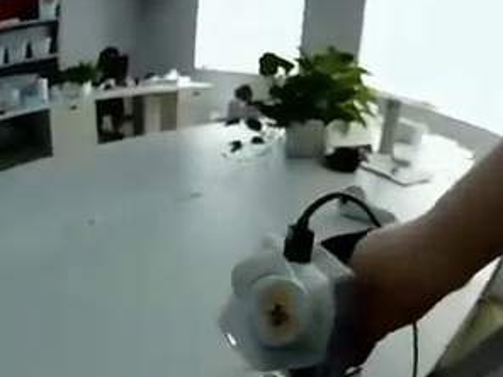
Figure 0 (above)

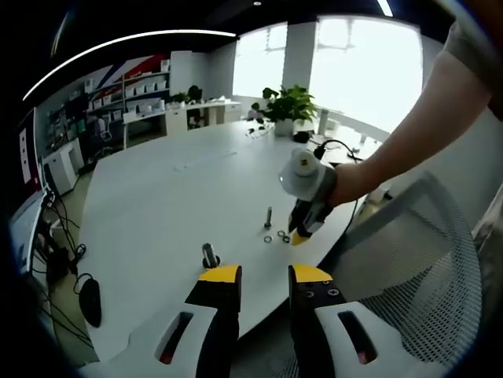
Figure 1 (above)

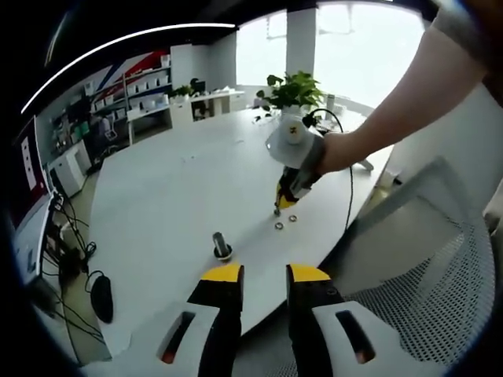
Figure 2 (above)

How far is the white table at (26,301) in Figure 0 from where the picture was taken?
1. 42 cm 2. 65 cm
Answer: 1
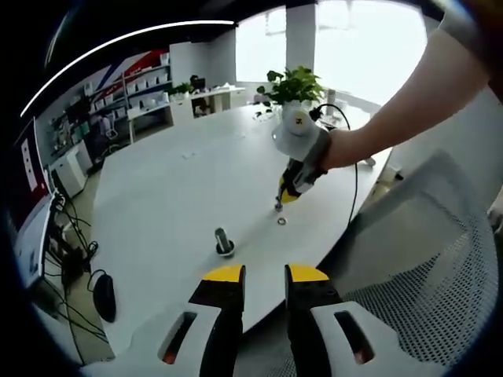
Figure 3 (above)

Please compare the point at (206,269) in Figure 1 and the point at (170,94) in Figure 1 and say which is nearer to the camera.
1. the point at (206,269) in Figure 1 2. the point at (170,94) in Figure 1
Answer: 1
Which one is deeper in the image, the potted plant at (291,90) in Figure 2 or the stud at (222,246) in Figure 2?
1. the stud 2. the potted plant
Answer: 2
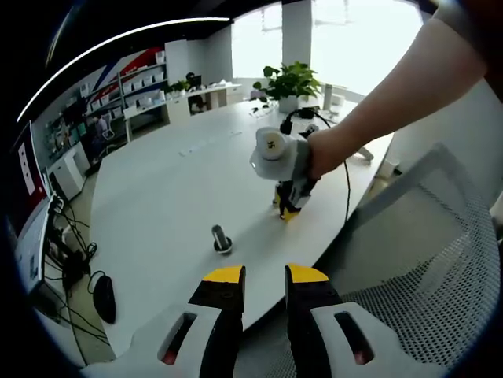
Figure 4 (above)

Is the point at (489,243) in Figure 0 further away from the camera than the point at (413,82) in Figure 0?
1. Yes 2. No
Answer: 2
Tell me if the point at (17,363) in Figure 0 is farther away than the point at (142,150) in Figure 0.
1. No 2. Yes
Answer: 1
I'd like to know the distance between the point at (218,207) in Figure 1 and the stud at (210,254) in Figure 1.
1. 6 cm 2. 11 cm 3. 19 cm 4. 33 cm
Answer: 3
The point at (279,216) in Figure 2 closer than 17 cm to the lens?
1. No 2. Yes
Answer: 1
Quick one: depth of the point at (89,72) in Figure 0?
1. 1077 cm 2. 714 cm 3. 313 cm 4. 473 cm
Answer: 3
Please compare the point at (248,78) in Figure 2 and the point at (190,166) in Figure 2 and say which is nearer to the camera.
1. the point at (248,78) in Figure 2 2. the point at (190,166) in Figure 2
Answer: 2
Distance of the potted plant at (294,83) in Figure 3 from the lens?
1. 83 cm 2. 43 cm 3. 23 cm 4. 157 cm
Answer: 1
